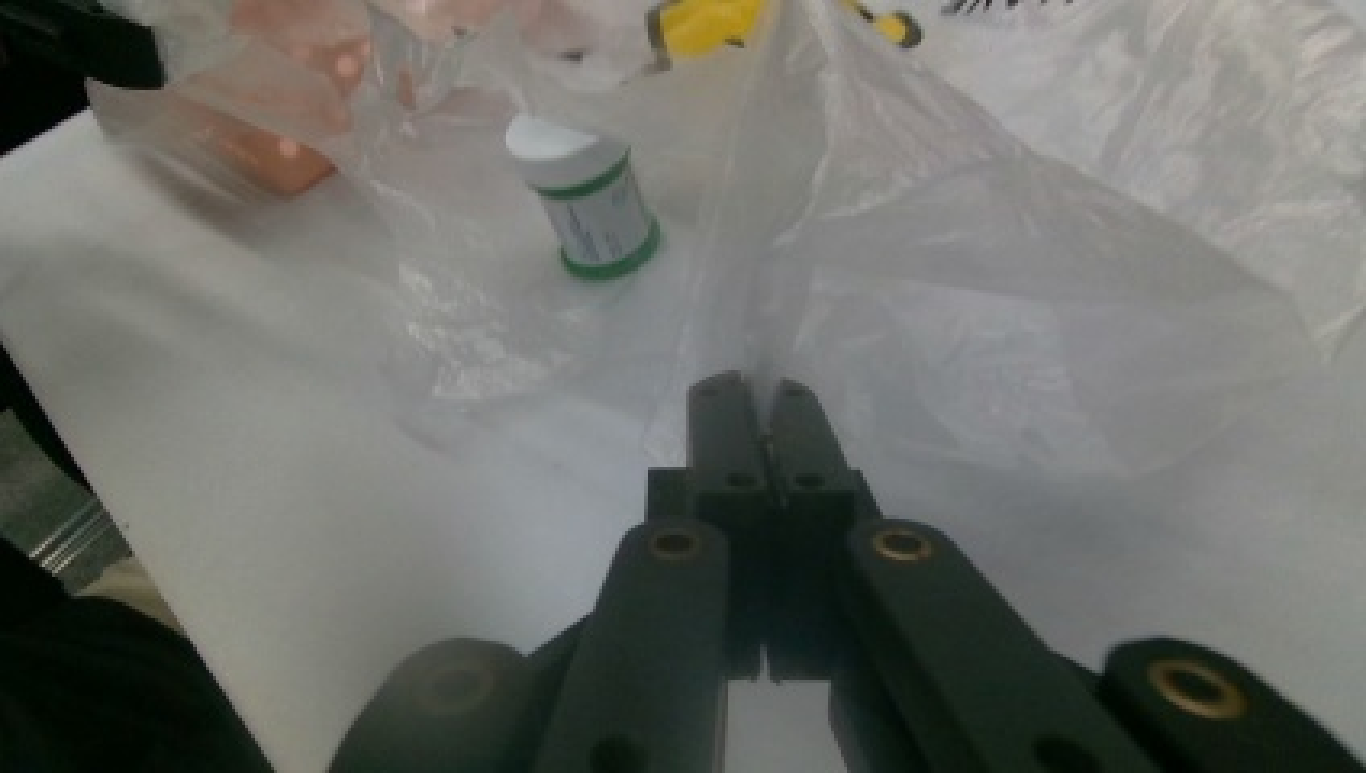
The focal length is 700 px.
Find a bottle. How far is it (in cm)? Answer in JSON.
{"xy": [587, 201], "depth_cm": 23.4}
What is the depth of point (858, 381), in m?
0.190
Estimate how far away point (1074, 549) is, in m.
0.163
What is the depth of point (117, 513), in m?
0.240
